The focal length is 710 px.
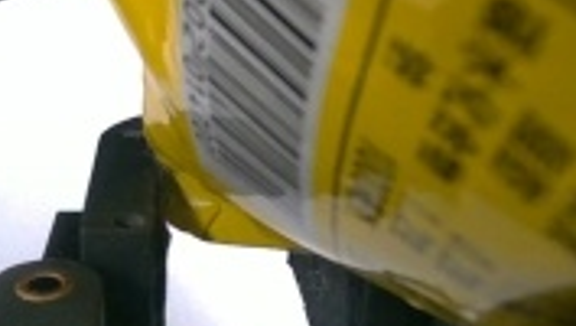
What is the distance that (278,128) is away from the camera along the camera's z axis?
62 millimetres

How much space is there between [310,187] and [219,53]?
0.047 feet

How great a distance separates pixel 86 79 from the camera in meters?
0.331

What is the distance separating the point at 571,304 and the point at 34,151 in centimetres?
27.5

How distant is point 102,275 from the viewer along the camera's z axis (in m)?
0.077

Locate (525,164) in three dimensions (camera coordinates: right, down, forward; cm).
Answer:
(1.9, 0.0, 6.2)

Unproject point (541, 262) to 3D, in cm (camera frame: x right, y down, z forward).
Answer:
(2.2, 0.9, 6.7)

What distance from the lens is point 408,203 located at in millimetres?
68

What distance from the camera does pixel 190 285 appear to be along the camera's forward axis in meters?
0.248

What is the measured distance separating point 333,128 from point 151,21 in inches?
0.96

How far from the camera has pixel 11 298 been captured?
0.221ft

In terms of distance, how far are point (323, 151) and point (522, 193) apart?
0.017 meters

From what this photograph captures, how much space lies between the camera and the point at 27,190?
284mm

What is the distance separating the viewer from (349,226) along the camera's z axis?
65mm

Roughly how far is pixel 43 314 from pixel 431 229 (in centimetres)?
3.8

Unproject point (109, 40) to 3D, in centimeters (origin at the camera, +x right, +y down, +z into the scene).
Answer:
(-9.2, -6.3, 35.2)

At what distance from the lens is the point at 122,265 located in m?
0.077
